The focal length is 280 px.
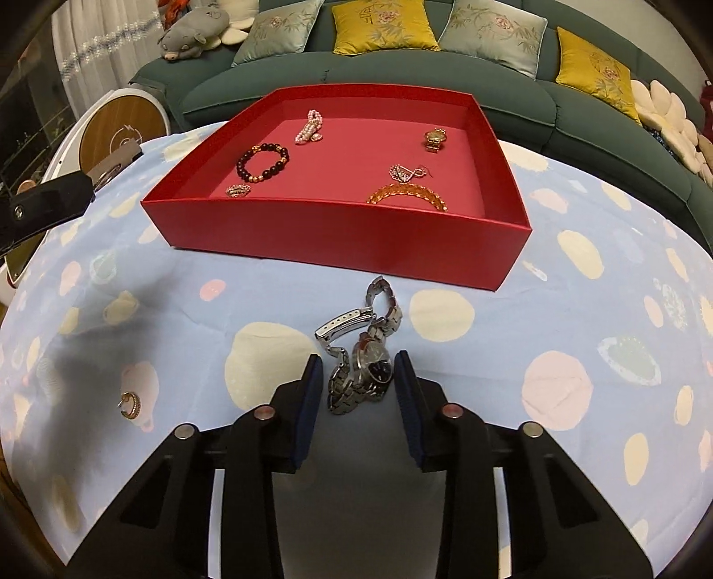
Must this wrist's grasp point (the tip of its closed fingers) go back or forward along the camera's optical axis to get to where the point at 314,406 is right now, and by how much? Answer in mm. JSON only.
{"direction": "back", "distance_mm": 32}

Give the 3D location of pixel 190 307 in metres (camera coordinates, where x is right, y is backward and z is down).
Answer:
(-0.105, -0.152, 0.012)

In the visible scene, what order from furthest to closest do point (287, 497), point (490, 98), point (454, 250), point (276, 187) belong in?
point (490, 98), point (276, 187), point (454, 250), point (287, 497)

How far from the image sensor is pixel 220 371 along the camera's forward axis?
0.127 meters

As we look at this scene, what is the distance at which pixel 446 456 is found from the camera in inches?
2.45

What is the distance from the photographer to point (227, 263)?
0.170 metres

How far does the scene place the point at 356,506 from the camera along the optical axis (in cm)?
8.9

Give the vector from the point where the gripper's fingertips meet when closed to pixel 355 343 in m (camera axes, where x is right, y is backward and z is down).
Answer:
(-0.002, -0.003, -0.010)

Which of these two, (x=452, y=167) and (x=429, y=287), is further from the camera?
(x=452, y=167)

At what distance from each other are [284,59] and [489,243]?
1.142 metres

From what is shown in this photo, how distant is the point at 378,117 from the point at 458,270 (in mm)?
245

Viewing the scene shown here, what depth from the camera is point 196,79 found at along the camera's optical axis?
807mm

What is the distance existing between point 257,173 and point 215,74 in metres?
1.253

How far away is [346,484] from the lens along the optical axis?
9.5 cm

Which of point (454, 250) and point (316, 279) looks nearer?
point (454, 250)

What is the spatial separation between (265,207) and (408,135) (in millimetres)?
207

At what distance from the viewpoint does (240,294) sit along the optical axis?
15.5cm

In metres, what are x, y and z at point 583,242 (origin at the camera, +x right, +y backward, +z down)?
(0.180, -0.161, -0.037)

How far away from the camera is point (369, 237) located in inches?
5.19

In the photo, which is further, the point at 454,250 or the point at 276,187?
the point at 276,187

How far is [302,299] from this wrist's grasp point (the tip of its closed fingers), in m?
0.048

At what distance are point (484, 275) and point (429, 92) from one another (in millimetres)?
239

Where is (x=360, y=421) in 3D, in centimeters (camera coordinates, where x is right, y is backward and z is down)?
(0.2, -11.1, 5.8)

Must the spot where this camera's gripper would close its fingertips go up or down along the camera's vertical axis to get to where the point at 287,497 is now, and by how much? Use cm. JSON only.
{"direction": "down", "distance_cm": 5.4}

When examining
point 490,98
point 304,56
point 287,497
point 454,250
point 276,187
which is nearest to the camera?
point 287,497

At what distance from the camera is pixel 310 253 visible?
152 mm

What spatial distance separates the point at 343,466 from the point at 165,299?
15.5cm
